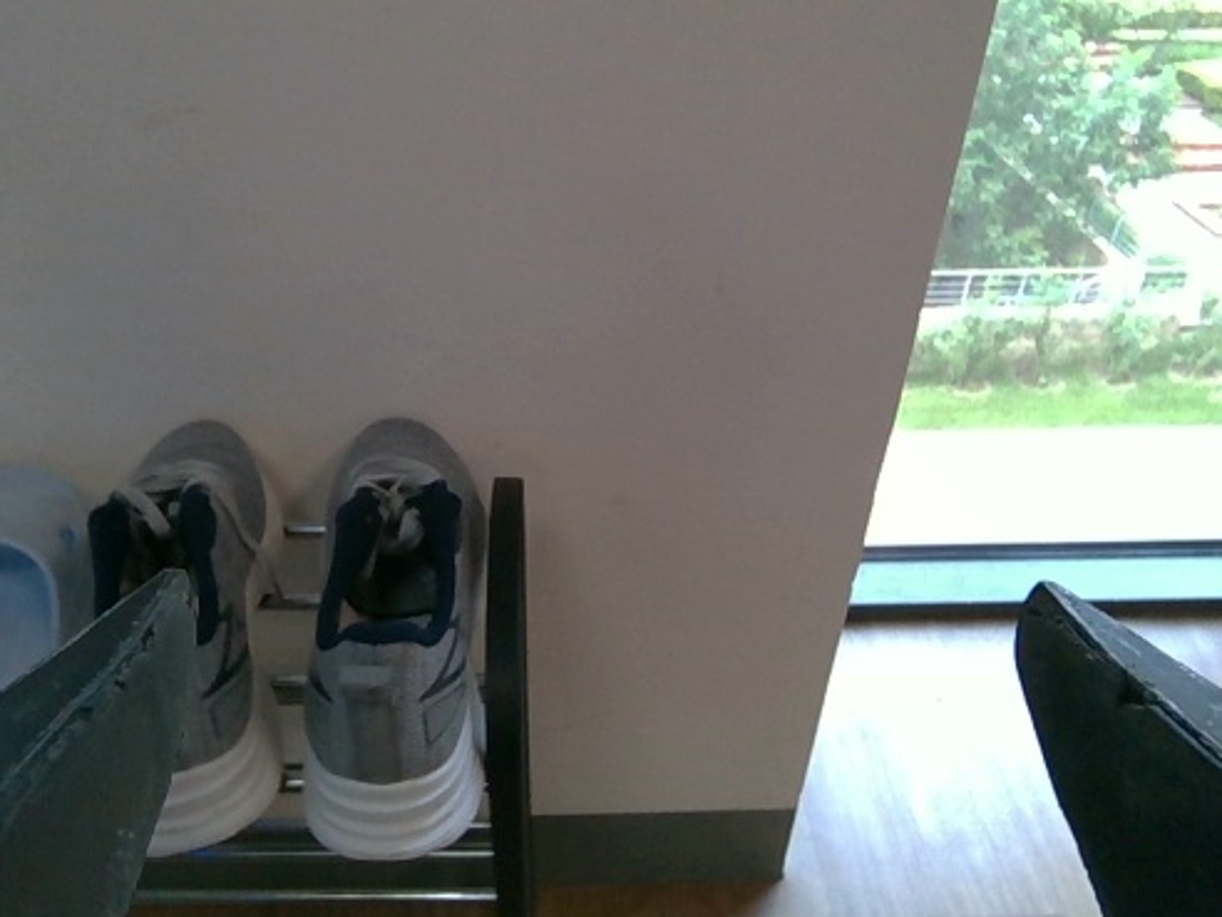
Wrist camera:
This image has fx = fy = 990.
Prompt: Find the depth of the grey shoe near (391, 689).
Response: 459 mm

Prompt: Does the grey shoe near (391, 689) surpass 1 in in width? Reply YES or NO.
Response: YES

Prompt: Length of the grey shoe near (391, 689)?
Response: 232 mm

